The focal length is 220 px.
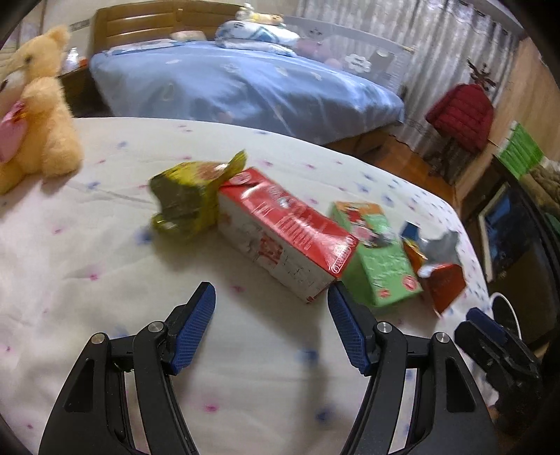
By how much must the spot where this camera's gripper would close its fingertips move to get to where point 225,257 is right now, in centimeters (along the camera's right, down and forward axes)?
(-2.9, -1.6, 1.3)

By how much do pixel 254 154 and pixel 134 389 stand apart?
0.773 feet

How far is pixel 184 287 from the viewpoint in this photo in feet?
0.406

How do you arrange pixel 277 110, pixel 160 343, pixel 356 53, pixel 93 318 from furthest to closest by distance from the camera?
pixel 356 53, pixel 277 110, pixel 93 318, pixel 160 343

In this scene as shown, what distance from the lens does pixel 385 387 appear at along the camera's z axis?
4.5 cm

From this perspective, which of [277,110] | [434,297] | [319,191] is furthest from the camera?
[277,110]

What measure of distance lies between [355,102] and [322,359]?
0.850 m

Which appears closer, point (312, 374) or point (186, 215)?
point (312, 374)

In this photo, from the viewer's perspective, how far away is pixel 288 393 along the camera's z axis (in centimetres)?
9.5

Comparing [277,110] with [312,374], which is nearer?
[312,374]

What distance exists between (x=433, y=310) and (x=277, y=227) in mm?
167

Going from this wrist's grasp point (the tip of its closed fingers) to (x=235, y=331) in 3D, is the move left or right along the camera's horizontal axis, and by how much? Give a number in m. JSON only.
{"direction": "left", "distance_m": 0.019}

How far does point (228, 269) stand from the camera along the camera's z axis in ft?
0.455

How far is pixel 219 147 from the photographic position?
226 mm

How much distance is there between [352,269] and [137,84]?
52.1 cm

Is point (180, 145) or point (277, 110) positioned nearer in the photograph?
point (180, 145)

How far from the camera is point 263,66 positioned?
41.0cm

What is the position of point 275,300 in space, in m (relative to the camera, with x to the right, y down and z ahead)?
(0.004, 0.044, 0.132)

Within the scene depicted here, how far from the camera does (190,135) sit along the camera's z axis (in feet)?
0.761

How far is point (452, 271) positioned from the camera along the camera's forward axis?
11.7 cm

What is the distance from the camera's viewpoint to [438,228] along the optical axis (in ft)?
0.731

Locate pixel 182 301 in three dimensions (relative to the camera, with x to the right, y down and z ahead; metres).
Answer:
(-0.052, 0.043, 0.118)

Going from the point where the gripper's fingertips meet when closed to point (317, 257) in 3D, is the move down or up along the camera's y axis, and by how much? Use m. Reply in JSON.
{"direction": "up", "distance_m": 0.021}

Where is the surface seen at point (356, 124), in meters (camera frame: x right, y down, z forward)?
(0.373, -0.451, 0.793)

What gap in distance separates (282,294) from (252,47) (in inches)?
67.24

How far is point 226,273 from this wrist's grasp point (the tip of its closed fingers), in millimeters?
29

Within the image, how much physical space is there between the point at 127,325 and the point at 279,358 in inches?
3.60
